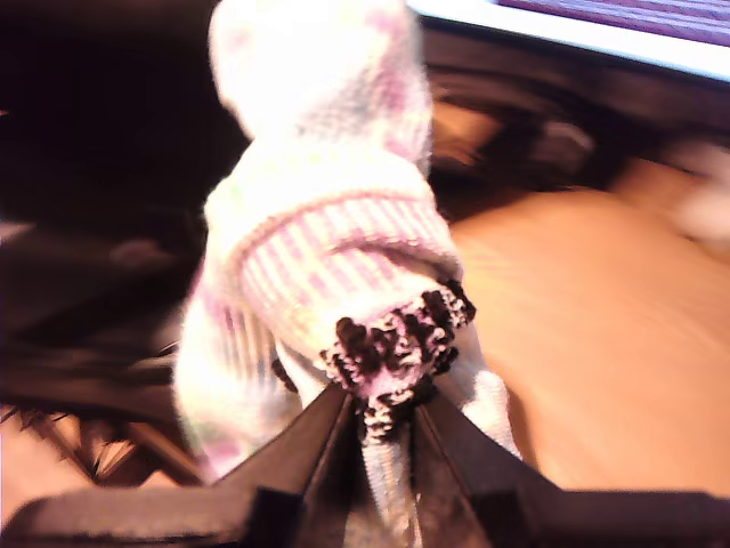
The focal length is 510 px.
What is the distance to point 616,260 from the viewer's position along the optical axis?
0.468 m

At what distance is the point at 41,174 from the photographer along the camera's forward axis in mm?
289

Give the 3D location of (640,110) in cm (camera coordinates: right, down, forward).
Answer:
(30.7, -19.1, 59.5)

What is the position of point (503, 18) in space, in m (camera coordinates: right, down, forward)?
(0.136, -0.268, 0.540)

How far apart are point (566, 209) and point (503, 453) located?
1.579ft

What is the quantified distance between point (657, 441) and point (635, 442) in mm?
14

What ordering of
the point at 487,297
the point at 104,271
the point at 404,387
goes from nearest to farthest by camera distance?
the point at 404,387, the point at 104,271, the point at 487,297

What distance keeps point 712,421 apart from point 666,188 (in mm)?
285

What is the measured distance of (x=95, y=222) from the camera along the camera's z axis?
0.298 meters

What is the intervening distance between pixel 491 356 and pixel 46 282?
29.4 centimetres

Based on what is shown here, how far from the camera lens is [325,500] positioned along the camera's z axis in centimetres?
8.8

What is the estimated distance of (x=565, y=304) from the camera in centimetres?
42.8

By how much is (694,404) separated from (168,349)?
34.7 centimetres

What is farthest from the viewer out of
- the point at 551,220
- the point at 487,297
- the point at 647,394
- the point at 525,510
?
the point at 551,220

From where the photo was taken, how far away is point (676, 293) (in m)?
0.436

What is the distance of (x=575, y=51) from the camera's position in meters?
0.511

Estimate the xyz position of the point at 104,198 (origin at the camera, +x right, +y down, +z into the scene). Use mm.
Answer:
(-153, -45, 296)

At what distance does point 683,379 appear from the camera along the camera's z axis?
371 millimetres

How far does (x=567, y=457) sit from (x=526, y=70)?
50.2 centimetres

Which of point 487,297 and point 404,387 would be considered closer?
point 404,387

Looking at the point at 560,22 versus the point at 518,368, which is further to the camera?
the point at 560,22

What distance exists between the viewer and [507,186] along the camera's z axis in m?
0.532
